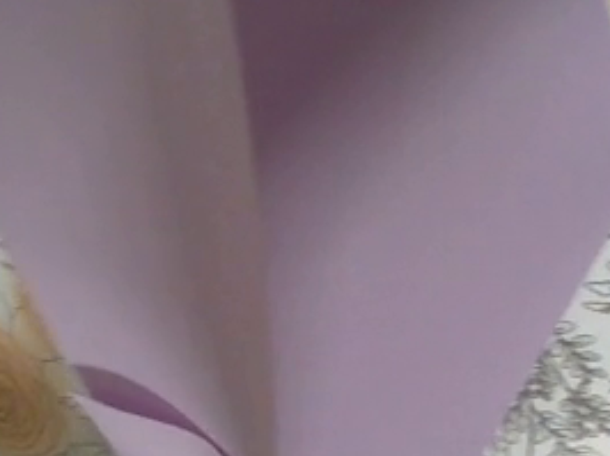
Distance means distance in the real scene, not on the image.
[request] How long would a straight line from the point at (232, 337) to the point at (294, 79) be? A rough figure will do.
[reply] 5cm
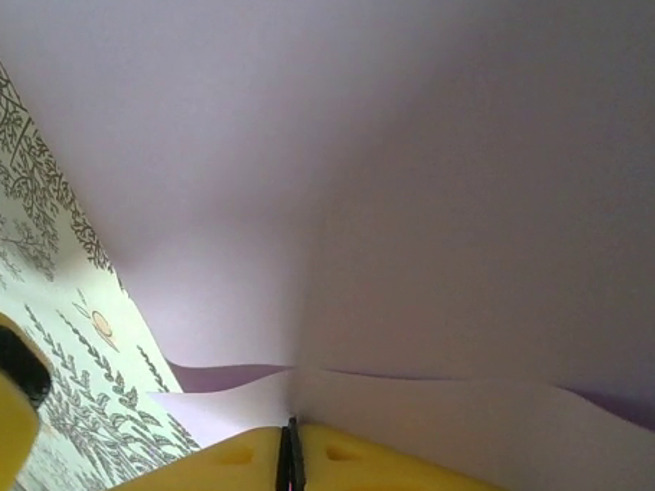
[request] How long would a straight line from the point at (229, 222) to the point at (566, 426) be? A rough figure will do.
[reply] 5cm
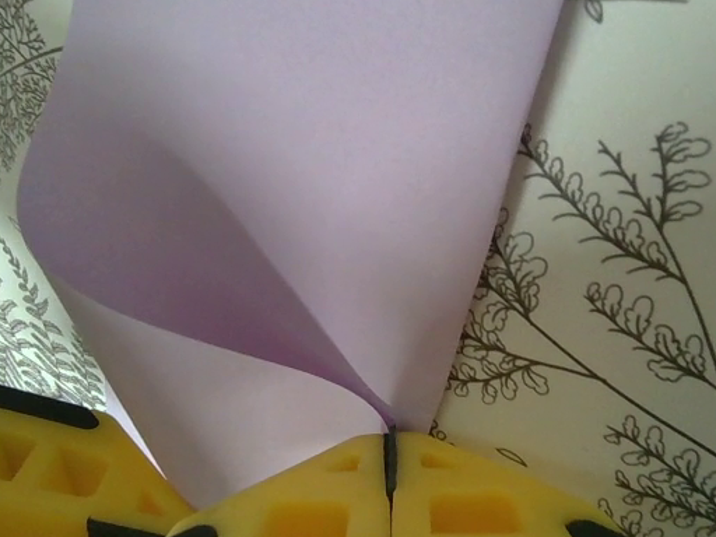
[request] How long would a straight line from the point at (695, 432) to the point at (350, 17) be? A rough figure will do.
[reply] 7cm
